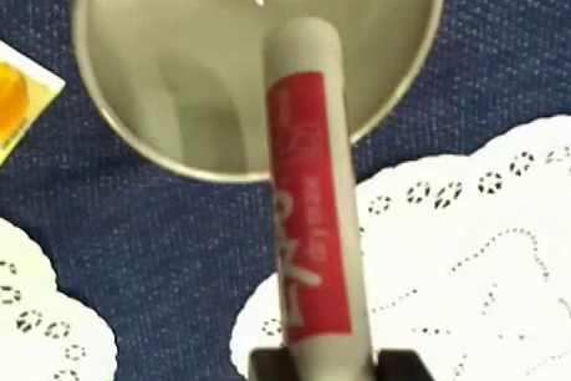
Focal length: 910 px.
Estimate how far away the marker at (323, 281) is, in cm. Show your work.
Real size: about 1.5 cm
Endpoints: (280, 287), (361, 277)
Size in the image = sqrt((361 - 280)^2 + (287 - 277)^2) = 82 px
Depth = focal length * real size / size in the image = 910 * 1.5 / 82 = 16.6 cm
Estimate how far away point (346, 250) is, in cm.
17.8
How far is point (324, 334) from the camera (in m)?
0.168
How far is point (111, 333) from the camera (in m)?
0.429
